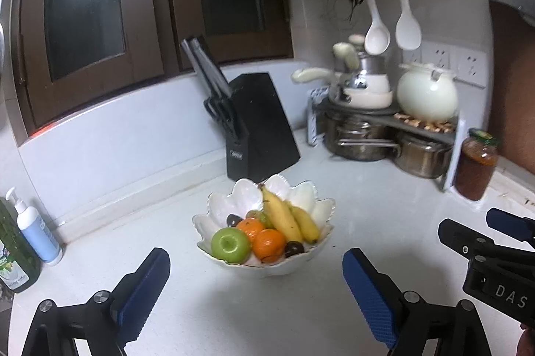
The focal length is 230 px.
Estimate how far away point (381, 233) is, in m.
0.320
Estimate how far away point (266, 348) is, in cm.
20.0
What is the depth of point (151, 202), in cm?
47.0
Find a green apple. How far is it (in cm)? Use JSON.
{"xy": [230, 244], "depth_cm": 27.1}
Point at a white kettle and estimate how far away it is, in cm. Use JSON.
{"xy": [426, 94], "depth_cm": 34.3}
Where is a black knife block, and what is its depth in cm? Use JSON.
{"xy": [259, 125], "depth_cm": 43.4}
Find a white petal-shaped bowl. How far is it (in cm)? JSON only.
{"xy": [218, 205], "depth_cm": 35.8}
